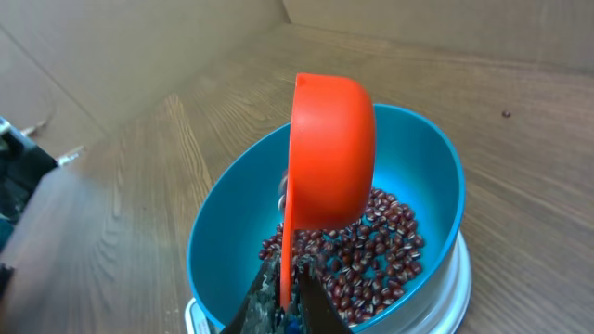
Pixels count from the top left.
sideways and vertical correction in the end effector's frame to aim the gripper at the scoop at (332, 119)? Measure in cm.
It's 1.2 centimeters to the right and 4.4 centimeters up in the gripper's frame.
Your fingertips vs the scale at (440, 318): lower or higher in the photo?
The fingertips are higher in the photo.
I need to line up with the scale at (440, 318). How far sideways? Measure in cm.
Probably 8.3 centimeters to the right.
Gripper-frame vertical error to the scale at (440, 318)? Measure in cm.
The TCP, moving up or down in the end effector's frame to center on the scale at (440, 318), needs to go 8.0 centimeters down.
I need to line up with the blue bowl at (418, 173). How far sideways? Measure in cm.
Probably 8.2 centimeters to the right.
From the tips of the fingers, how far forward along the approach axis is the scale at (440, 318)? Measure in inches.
1.9 inches ahead.
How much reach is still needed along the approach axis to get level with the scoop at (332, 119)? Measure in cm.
2.4 centimeters in the pointing direction.
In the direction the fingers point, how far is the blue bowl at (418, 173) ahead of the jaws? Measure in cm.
11.0 centimeters or so.
